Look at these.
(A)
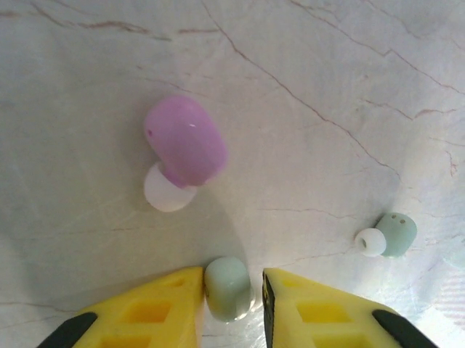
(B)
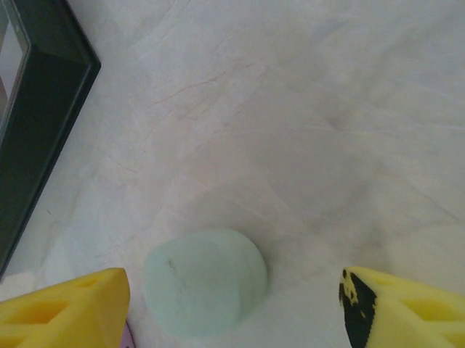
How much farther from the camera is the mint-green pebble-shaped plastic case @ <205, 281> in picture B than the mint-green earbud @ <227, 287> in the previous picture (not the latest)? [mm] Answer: 22mm
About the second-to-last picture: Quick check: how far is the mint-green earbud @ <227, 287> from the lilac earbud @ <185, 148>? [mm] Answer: About 47mm
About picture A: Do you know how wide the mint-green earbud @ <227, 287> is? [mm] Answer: About 14mm
